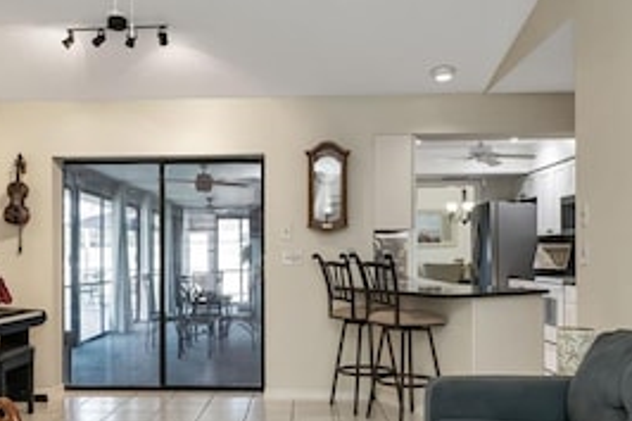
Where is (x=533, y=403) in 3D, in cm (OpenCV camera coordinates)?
(90, 81, 306)

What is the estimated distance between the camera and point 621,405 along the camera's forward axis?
259cm

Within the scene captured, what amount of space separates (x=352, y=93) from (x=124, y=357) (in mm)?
2985

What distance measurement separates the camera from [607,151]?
3544 mm

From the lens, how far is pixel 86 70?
207 inches

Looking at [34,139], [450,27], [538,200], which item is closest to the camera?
[450,27]

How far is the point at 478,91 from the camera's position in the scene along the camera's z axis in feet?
19.3

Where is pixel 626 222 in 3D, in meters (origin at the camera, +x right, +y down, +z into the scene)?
(1.37, 0.06, 3.33)

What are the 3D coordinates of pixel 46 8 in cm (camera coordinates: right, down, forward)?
(-172, -128, 438)

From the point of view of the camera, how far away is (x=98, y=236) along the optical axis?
612cm

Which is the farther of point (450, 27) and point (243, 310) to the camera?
point (243, 310)

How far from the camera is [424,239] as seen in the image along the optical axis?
34.6 ft

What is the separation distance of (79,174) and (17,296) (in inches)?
45.4

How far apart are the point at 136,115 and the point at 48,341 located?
2017 millimetres

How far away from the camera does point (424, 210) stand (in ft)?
35.7

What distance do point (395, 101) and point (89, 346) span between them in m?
3.36

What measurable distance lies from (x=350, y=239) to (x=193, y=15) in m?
2.21

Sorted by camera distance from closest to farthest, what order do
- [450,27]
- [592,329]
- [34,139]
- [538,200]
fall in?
1. [592,329]
2. [450,27]
3. [34,139]
4. [538,200]

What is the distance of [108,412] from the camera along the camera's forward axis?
508cm

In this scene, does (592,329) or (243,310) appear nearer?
(592,329)

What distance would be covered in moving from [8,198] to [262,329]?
2.35 meters

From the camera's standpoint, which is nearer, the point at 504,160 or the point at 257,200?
the point at 257,200

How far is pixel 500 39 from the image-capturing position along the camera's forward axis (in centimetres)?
496
